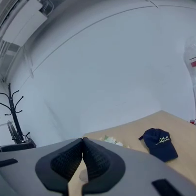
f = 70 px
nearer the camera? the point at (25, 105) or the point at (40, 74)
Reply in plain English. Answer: Between the point at (25, 105) and the point at (40, 74), the one closer to the camera is the point at (40, 74).
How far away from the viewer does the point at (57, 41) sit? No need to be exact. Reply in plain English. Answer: The point at (57, 41) lies at roughly 106 centimeters from the camera.
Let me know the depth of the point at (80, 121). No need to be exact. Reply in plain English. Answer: The range from the camera to the point at (80, 121) is 104 centimeters.
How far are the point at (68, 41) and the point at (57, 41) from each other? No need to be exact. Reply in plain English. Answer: Going straight from the point at (68, 41) to the point at (57, 41) covers 28 centimeters.
